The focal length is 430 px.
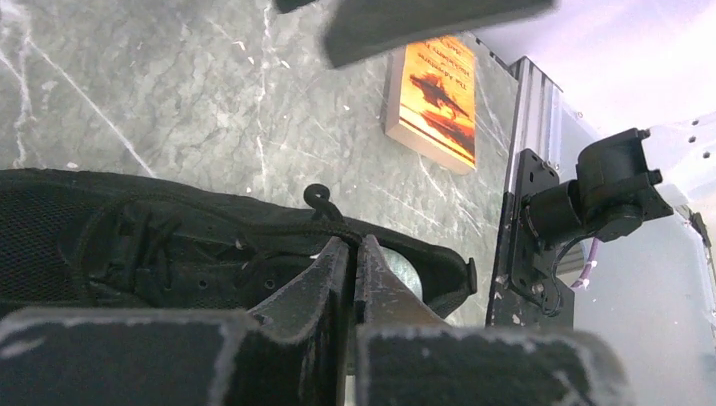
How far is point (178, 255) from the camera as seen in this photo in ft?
0.665

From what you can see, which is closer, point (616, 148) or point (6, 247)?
point (6, 247)

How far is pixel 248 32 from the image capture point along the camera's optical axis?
370 millimetres

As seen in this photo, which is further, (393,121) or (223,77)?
(393,121)

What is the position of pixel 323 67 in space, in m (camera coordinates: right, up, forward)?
(-0.032, 0.128, 0.405)

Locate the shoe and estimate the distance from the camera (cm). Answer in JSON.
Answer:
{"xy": [102, 239], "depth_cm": 19.4}

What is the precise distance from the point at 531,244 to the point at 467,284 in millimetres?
243

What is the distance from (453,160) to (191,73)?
0.257 metres

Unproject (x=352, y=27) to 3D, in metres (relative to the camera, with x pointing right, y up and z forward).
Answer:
(-0.002, 0.055, 0.135)

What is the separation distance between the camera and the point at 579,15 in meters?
0.578

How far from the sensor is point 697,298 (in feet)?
2.307

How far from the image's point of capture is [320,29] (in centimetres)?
42.1

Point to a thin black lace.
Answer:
(320, 201)

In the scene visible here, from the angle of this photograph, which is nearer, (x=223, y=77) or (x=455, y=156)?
(x=223, y=77)

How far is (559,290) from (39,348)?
512mm

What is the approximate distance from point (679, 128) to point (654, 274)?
0.371m

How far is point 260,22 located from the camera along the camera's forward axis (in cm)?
38.1

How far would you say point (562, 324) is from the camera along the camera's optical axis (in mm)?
466

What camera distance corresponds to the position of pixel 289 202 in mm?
335
